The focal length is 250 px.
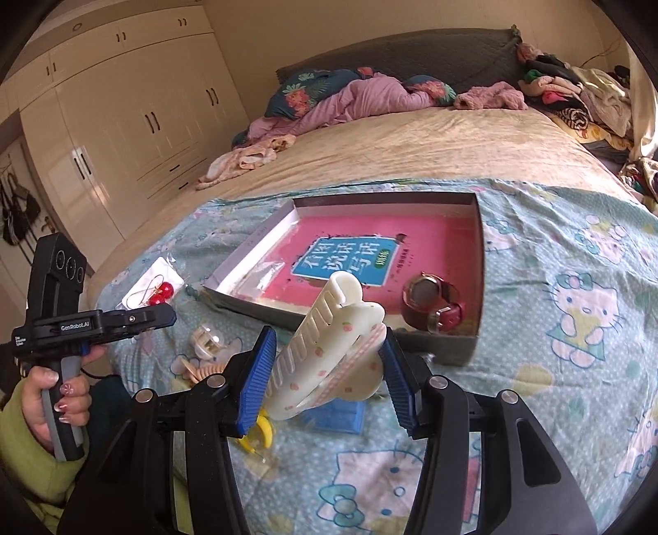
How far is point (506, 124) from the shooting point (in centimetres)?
65.5

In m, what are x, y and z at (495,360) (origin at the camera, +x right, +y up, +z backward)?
(0.133, -0.071, -0.157)

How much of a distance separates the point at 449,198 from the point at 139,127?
8.180ft

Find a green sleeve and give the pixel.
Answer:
[21,453]

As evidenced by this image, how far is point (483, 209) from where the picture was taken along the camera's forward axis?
1.017 feet

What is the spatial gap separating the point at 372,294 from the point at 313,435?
146 millimetres

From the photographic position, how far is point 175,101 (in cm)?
173.6

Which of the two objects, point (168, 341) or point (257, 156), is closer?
point (168, 341)

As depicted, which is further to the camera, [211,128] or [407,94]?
[211,128]

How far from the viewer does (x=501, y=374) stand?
0.480 ft

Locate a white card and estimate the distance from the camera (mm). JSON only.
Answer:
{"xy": [154, 284], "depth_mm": 199}

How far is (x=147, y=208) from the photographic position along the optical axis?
1796 millimetres

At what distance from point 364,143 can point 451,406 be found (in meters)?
0.86

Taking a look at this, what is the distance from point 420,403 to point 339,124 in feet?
5.06

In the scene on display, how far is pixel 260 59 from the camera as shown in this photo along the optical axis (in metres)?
1.91

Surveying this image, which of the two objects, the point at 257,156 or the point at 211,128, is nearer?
the point at 257,156

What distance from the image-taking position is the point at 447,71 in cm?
122.4

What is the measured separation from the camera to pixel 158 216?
1.01 m

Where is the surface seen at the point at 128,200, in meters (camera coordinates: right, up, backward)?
(-1.711, 0.599, -1.612)
